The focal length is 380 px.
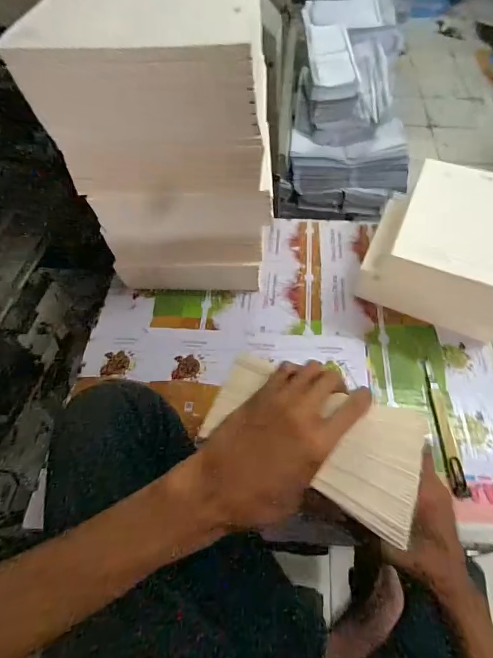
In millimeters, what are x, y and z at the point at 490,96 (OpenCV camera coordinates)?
(1527, -1447, 2001)

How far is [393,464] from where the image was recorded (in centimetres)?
28.7

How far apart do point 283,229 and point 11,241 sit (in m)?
0.416

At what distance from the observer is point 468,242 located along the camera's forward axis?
0.432 m

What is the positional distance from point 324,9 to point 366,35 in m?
0.374

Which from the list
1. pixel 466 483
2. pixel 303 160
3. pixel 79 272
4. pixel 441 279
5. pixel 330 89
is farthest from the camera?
pixel 303 160

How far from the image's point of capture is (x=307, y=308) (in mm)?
598

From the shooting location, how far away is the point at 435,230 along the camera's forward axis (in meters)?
0.448

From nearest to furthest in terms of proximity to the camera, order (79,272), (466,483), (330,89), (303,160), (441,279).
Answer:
(466,483)
(441,279)
(79,272)
(330,89)
(303,160)

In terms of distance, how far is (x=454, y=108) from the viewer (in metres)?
1.927

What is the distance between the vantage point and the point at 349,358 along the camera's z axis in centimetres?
55.6

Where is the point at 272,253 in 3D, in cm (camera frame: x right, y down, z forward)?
(4.9, -13.6, 64.9)

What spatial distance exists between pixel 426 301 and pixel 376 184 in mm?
511

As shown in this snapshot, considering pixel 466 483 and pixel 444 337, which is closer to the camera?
pixel 466 483

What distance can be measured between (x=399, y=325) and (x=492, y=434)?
18.5 cm

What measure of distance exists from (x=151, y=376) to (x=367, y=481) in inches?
14.18

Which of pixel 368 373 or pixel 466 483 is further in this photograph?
pixel 368 373

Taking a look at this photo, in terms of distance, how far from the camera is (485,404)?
20.21 inches

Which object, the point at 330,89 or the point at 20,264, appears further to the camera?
the point at 330,89

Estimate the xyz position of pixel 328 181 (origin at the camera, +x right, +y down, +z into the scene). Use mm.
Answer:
(225, -401, 950)

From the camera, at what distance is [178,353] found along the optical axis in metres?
0.579

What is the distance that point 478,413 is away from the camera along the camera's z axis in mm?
510

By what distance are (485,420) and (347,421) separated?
34.7cm
